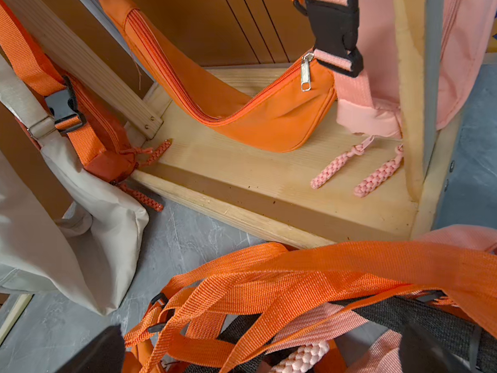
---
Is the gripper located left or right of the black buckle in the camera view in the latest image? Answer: left
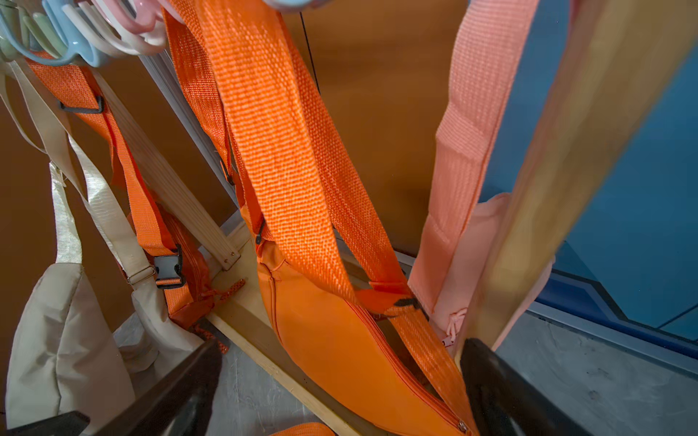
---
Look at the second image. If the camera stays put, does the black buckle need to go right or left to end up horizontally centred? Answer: right
